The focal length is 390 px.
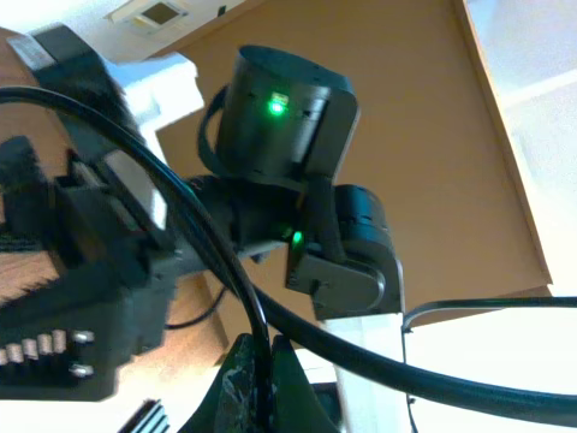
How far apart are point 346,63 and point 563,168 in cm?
171.0

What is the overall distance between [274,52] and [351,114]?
57 mm

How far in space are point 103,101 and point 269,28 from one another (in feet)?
2.856

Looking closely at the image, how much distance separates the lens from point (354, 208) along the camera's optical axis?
256 mm

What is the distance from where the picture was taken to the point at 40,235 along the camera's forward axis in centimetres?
21.5

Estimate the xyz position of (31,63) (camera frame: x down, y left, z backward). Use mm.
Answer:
(-58, 97, -143)

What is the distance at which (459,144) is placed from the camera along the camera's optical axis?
849mm

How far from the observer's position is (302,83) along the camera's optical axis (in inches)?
7.55

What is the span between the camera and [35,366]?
152mm

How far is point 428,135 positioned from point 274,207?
2.349ft

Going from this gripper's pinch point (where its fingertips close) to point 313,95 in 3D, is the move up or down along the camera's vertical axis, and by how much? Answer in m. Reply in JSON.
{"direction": "up", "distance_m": 0.094}

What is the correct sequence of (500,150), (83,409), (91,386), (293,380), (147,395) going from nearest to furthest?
(293,380)
(91,386)
(83,409)
(147,395)
(500,150)

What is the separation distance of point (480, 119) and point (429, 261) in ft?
1.058

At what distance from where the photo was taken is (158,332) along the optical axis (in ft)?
0.606

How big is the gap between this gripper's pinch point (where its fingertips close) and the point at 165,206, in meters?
0.112

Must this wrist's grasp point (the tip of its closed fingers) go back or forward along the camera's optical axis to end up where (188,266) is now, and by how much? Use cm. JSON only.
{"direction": "forward", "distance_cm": 9.7}

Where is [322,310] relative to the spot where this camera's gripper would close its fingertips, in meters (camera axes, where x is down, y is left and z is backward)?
(0.030, -0.028, -0.170)

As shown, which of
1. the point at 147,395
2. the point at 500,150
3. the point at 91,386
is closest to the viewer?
the point at 91,386

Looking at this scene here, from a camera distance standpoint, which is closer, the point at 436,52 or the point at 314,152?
the point at 314,152

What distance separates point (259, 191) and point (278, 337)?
15.3 centimetres

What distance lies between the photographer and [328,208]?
0.747ft

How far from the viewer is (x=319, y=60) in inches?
35.53

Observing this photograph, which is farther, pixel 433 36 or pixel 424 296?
pixel 424 296

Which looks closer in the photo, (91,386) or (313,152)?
(91,386)

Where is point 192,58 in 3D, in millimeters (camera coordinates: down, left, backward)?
(-398, 241, -972)

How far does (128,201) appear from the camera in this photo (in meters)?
0.180

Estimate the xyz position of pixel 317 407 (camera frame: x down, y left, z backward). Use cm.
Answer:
(3.0, -0.5, -6.2)
